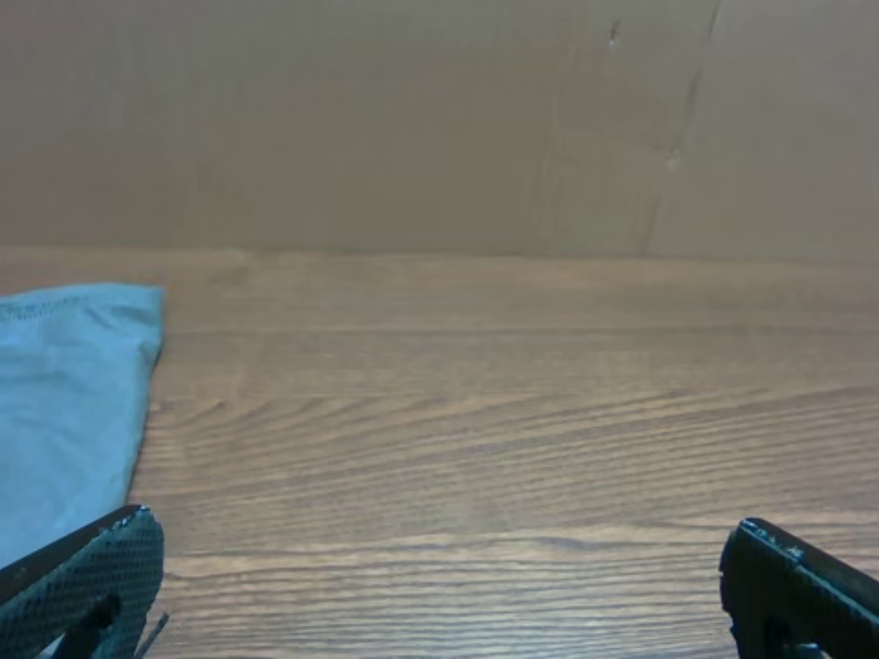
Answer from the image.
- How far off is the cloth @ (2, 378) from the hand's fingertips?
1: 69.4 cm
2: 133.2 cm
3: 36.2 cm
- 3: 36.2 cm
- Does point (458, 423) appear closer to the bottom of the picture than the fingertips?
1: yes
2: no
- 2: no
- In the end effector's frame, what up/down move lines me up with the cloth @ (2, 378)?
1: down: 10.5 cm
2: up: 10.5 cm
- 1: down: 10.5 cm
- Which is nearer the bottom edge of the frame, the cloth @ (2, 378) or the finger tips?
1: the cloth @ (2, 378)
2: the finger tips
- 2: the finger tips
